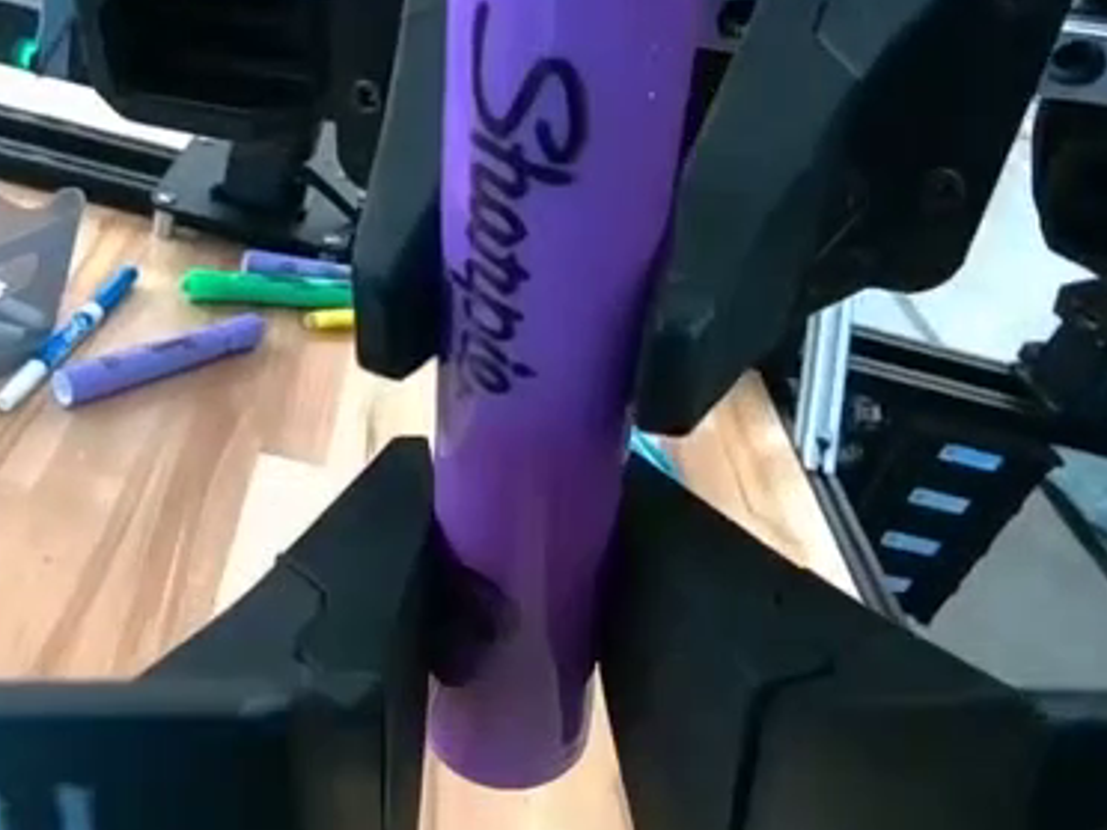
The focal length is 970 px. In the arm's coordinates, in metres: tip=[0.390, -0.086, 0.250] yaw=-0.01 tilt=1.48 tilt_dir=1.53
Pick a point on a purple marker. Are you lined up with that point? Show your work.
Purple marker: at (93, 379)
Going straight down, the gripper lands at: (524, 495)
Gap right in the picture ≈ -0.123 m
Gap up in the picture ≈ 0.315 m
Picture right, in the arm's axes = (cos(yaw), sin(yaw)) = (cos(-0.01), sin(-0.01)) = (1.000, -0.010)
Picture up, in the arm's axes = (-sin(yaw), cos(yaw)) = (0.010, 1.000)
Move = gap right · picture right + gap up · picture up = -0.123 · (1.000, -0.010) + 0.315 · (0.010, 1.000) = (-0.120, 0.316) m
Goal = tip + move = (0.390, -0.086) + (-0.120, 0.316) = (0.270, 0.230) m
Distance to move = √((-0.120)² + 0.316²) = 0.338 m
Lined up (within 0.02 m)? 0.338 ≥ 0.02, so no
